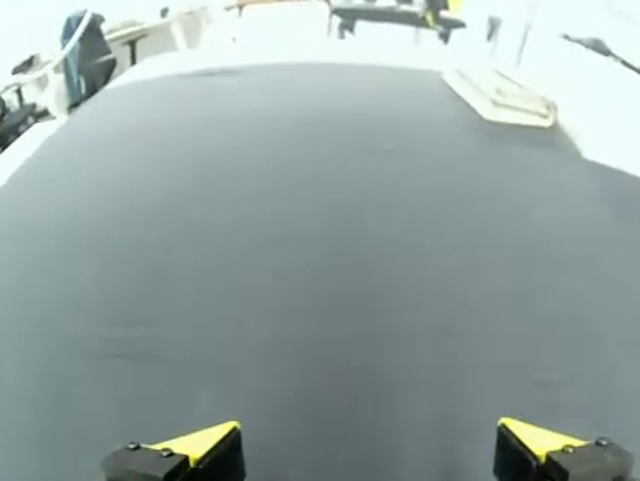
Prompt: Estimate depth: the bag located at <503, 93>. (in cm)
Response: ~47.9 centimeters.

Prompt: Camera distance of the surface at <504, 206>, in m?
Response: ~0.324 meters.

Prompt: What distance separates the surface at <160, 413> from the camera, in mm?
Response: ~185 millimeters.

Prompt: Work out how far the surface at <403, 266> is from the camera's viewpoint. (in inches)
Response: ~10.5 inches.

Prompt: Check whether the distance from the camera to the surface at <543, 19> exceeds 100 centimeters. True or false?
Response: True.

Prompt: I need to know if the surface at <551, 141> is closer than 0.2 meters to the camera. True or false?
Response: False.

